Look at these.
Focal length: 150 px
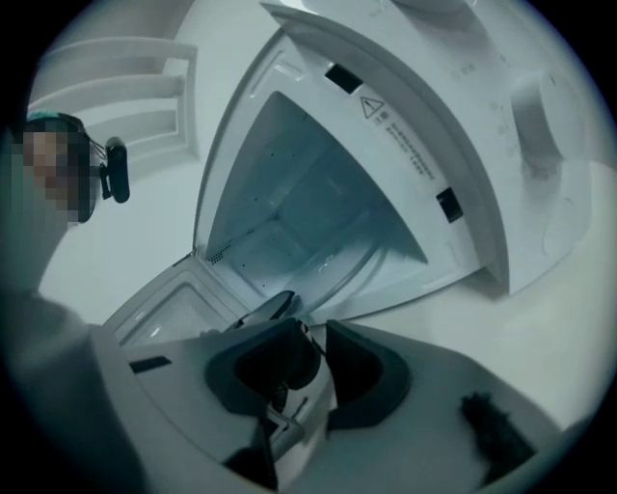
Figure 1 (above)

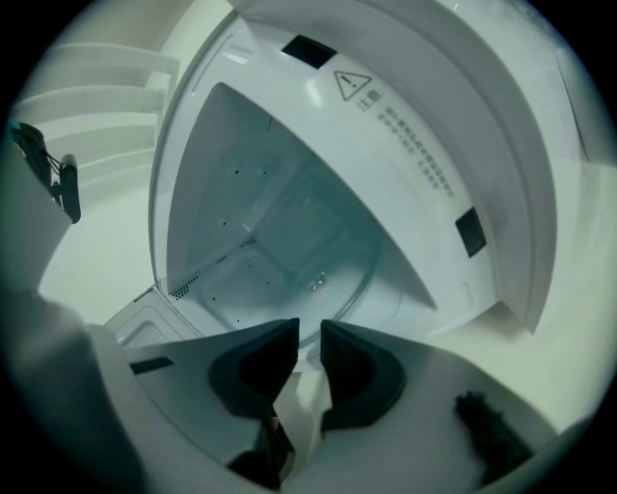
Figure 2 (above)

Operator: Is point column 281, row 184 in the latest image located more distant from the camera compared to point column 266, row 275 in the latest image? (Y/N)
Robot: N
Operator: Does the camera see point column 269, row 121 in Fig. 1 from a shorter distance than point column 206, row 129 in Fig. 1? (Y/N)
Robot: Y
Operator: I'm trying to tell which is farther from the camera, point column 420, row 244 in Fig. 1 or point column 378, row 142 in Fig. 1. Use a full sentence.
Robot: In terms of distance to the camera, between point column 420, row 244 in Fig. 1 and point column 378, row 142 in Fig. 1 the larger belongs to point column 420, row 244 in Fig. 1.
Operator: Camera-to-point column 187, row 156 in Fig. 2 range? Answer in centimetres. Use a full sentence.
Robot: Point column 187, row 156 in Fig. 2 is at a depth of 6.6 centimetres.
